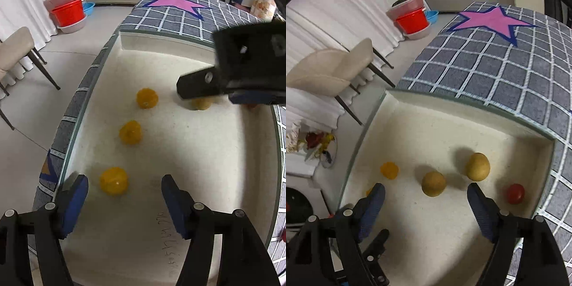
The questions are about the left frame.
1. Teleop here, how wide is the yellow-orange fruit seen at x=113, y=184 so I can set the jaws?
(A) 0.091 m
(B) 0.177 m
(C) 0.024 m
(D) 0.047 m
C
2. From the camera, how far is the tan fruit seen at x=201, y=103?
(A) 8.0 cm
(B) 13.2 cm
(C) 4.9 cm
B
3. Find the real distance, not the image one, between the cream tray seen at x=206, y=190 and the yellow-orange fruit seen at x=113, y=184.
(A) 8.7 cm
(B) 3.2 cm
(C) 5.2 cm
A
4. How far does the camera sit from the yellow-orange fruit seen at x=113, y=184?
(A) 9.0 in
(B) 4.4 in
B
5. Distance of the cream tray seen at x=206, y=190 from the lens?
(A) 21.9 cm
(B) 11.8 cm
B
